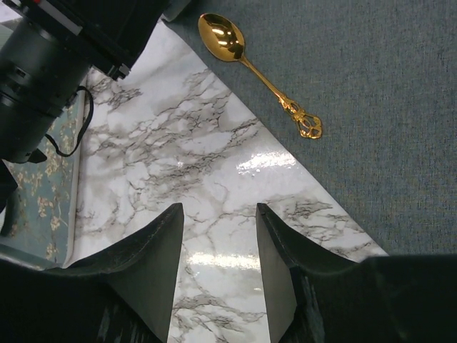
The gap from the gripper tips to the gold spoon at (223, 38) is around 0.260 m.
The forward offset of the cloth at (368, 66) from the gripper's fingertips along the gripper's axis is 0.188 m.
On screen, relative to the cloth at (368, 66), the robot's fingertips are lower.
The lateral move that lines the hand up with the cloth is 0.151 m right.
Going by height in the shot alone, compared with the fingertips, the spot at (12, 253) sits lower.
